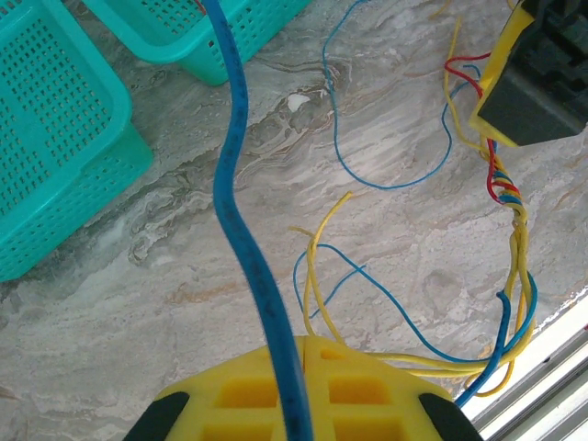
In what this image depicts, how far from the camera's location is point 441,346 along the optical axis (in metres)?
0.288

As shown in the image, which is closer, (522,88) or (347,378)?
(347,378)

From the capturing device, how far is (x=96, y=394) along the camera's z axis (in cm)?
33.0

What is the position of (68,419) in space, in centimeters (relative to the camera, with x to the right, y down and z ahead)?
(-21.2, 18.3, 32.9)

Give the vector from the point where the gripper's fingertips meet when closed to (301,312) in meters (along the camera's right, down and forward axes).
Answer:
(0.002, 0.044, 0.219)

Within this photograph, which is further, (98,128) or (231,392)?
(98,128)

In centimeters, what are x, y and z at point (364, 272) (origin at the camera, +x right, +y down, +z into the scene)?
(5.7, 4.4, 31.0)

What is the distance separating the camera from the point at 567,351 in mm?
276

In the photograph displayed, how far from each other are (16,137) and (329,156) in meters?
0.357

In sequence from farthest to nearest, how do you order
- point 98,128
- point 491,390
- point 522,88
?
point 98,128, point 491,390, point 522,88

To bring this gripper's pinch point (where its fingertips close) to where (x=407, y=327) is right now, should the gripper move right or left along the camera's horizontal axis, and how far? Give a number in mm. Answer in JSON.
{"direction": "right", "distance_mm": 88}

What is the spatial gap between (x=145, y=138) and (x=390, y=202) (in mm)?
258

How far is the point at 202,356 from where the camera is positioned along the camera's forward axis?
12.59 inches

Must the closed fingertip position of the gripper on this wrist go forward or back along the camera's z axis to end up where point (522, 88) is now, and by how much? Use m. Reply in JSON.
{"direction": "forward", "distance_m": 0.104}

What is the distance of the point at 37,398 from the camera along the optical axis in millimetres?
339

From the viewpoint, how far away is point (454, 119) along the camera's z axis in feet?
1.062

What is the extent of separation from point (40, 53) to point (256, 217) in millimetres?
341

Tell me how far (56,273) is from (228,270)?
18.4cm

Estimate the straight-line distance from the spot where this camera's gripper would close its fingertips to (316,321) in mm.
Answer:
221

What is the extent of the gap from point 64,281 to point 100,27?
29.5 cm

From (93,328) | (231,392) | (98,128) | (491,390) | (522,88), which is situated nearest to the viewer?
(231,392)

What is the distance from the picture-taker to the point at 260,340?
314mm

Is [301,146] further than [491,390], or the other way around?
[301,146]

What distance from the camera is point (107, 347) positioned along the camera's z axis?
1.106ft

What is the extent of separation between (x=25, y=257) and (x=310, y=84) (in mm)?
319

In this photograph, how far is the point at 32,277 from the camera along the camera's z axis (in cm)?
36.7

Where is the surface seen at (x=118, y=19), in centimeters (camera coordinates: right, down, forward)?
(-14.1, -15.7, 27.8)
